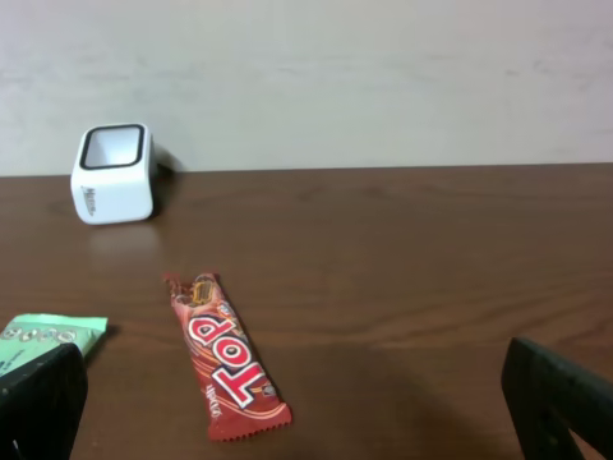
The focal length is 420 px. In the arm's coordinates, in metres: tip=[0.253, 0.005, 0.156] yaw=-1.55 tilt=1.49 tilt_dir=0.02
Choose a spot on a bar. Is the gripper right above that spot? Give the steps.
Bar: at (225, 358)
Spot straight below the gripper: below the image
Offset right in the image ≈ -0.053 m
Offset up in the image ≈ 0.142 m
Image right, in the arm's axes = (cos(yaw), sin(yaw)) = (cos(-1.55), sin(-1.55)) = (0.021, -1.000)
Image up, in the arm's axes = (-sin(yaw), cos(yaw)) = (1.000, 0.021)
Move = offset right × image right + offset up × image up = -0.053 × (0.021, -1.000) + 0.142 × (1.000, 0.021) = (0.141, 0.056) m
Goal = tip + move = (0.253, 0.005) + (0.141, 0.056) = (0.394, 0.061) m
Distance to move = √(0.141² + 0.056²) = 0.152 m
Lined up (within 0.02 m)? 0.152 ≥ 0.02, so no
